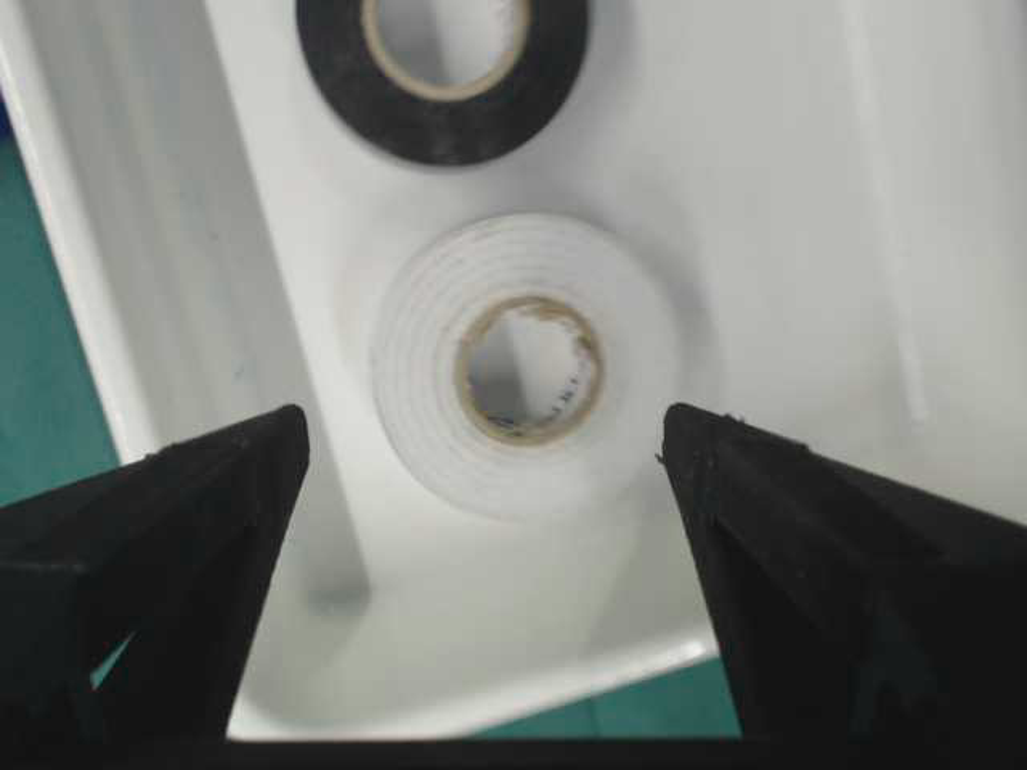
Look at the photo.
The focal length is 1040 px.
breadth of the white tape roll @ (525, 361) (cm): 7
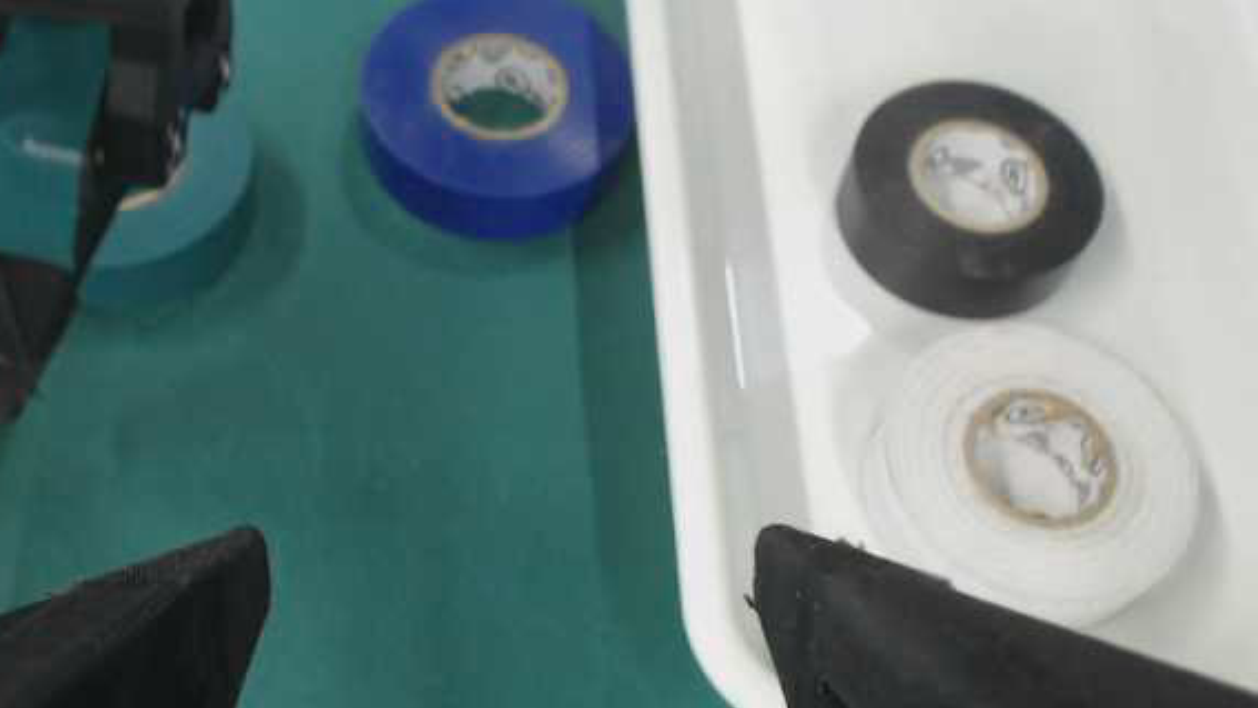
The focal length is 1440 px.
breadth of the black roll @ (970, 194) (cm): 6
